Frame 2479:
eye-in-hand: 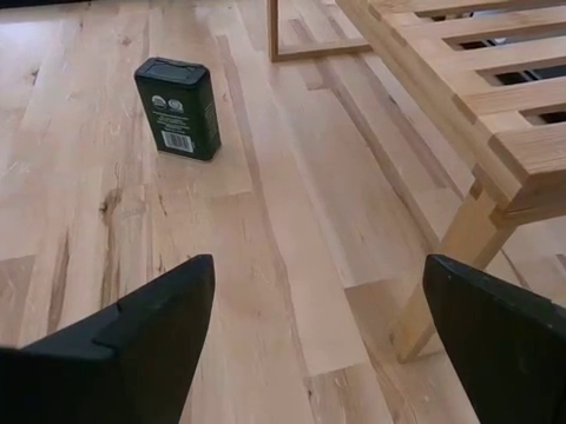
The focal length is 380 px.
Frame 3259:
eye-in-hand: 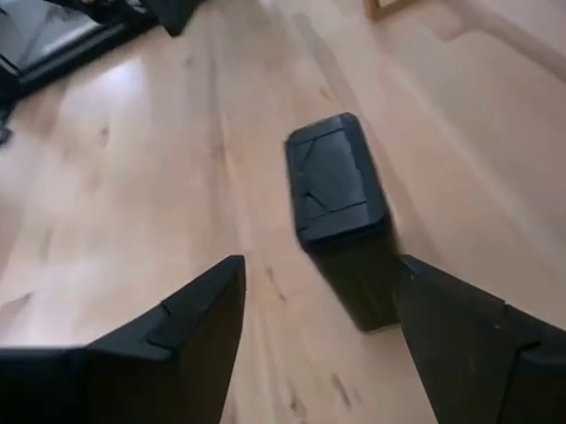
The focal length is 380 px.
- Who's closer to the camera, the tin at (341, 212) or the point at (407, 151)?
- The tin at (341, 212).
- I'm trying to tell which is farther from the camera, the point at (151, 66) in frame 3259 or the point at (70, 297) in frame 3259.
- The point at (151, 66) in frame 3259.
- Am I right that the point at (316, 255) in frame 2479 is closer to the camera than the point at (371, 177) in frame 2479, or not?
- Yes.
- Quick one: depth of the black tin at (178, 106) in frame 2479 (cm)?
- Around 32 centimeters.
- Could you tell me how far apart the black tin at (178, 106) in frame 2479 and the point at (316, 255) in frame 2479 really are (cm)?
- Around 17 centimeters.
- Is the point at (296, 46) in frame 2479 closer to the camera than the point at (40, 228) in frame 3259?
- No.
